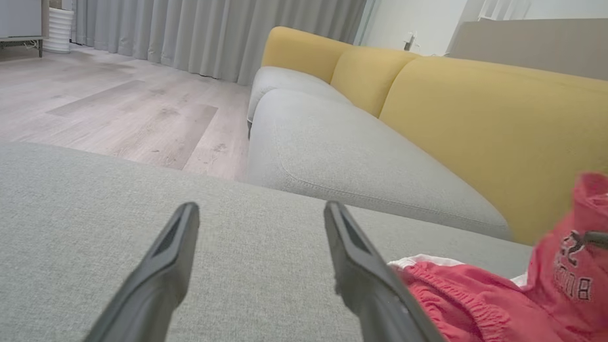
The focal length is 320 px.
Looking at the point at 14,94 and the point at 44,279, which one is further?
the point at 14,94

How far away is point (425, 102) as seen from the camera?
1.342m

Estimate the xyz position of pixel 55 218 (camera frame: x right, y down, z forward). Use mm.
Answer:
(-220, 42, 253)

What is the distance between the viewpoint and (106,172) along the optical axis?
1.183 ft

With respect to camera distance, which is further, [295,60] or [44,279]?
[295,60]

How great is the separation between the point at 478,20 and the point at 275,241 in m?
1.950

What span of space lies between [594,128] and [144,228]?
85.8 centimetres

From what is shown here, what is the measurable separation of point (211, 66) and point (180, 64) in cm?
33.6

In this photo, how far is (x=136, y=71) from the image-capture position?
8.962 feet

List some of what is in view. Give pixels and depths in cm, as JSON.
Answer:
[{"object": "wooden floor", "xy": [35, 100], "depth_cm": 143.6}, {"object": "grey seat", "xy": [350, 159], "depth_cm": 74.5}, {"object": "shorts", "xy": [529, 330], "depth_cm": 24.0}]

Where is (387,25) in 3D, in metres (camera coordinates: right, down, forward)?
(0.668, -1.183, 2.759)

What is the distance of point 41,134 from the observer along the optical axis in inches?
45.22

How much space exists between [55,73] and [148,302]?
2581mm

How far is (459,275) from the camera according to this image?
277 mm

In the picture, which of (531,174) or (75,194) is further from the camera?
(531,174)

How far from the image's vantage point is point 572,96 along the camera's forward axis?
0.789 m

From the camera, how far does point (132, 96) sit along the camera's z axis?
6.511 feet

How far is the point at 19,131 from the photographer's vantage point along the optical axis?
1.123m
